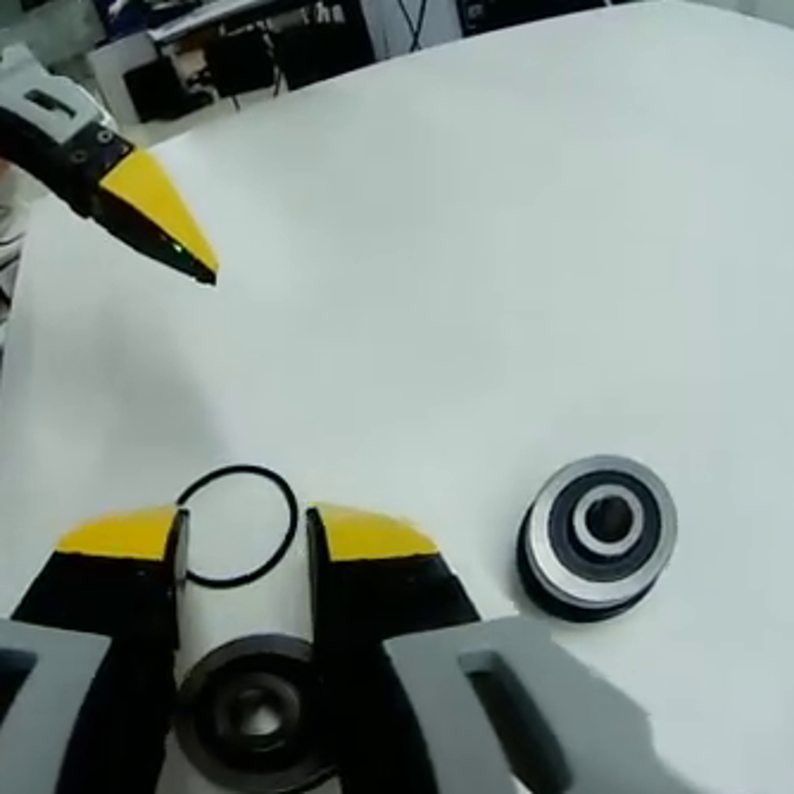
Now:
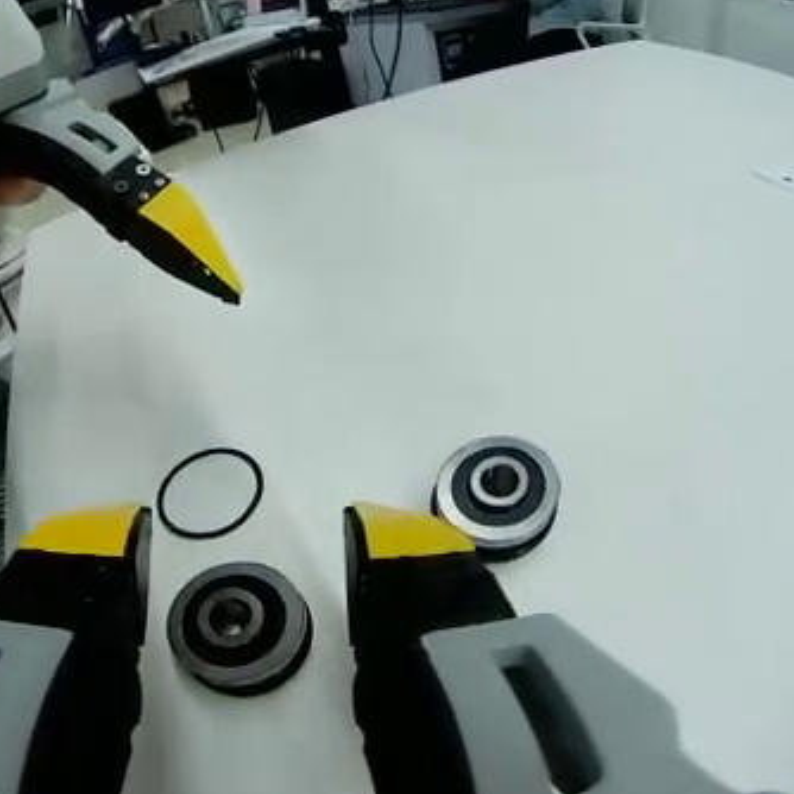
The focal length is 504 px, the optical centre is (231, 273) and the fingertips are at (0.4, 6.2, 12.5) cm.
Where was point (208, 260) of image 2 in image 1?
[178, 234]
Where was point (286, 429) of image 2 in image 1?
[296, 428]
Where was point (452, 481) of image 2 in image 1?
[549, 519]
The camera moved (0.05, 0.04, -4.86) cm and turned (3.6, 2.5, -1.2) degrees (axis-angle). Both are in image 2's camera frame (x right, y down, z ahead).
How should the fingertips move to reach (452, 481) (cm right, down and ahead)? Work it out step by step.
In image 1: (549, 519)
Lens distortion: too large to triangulate
Depth ≈ 14.1 cm
Right of the camera ≈ 7.1 cm
Down from the camera ≈ 6.7 cm
Offset = (right, down, depth) - fingertips = (7.1, 6.7, 14.1) - (0.4, 6.2, 12.5) = (6.7, 0.5, 1.6) cm
Would the fingertips close on that exact spot? no
